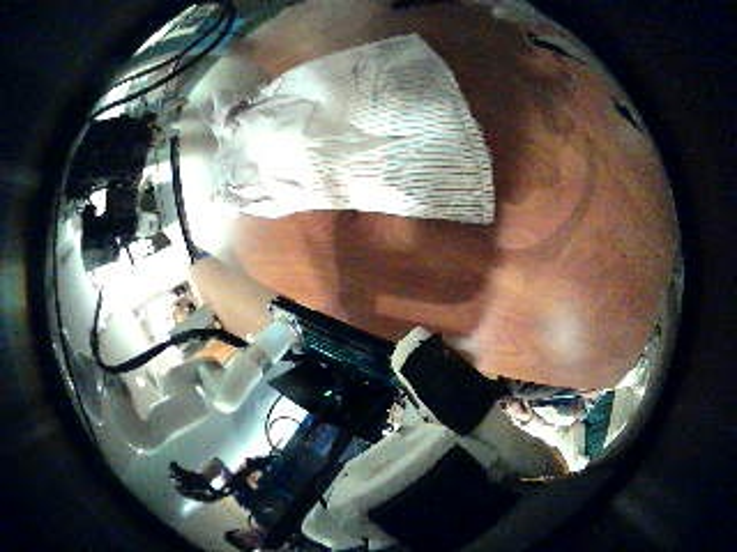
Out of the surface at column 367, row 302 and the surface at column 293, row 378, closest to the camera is the surface at column 367, row 302.
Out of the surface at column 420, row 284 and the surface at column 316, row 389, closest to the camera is the surface at column 420, row 284.
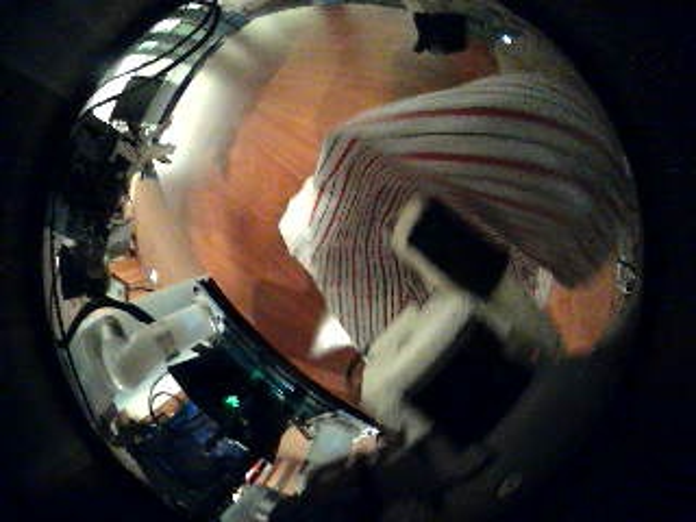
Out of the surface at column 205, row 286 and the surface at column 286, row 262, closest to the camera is the surface at column 286, row 262.
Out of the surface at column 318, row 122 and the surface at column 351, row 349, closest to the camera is the surface at column 318, row 122.
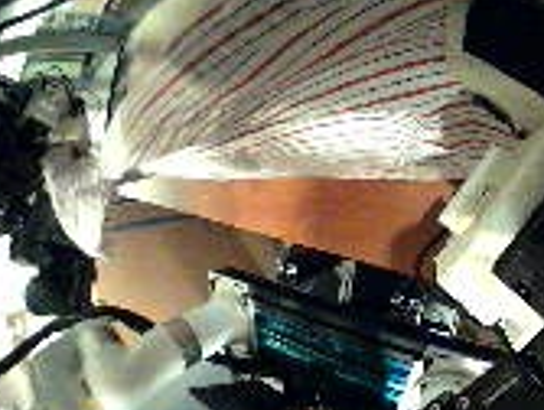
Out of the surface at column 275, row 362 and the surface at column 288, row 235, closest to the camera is the surface at column 288, row 235.
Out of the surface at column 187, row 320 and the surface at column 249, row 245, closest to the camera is the surface at column 187, row 320.
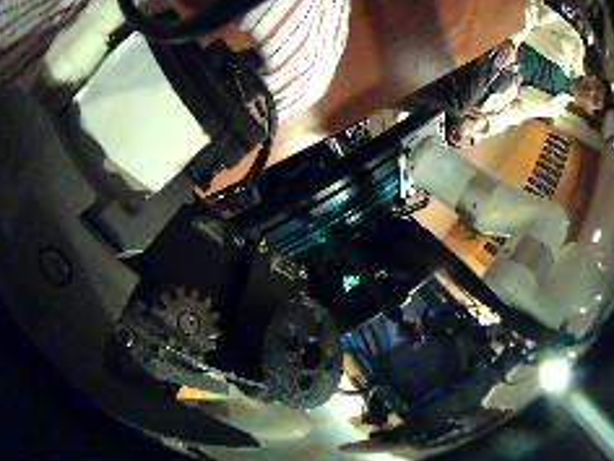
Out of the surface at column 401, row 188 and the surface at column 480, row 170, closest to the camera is the surface at column 480, row 170.
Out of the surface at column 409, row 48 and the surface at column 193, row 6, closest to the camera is the surface at column 193, row 6.
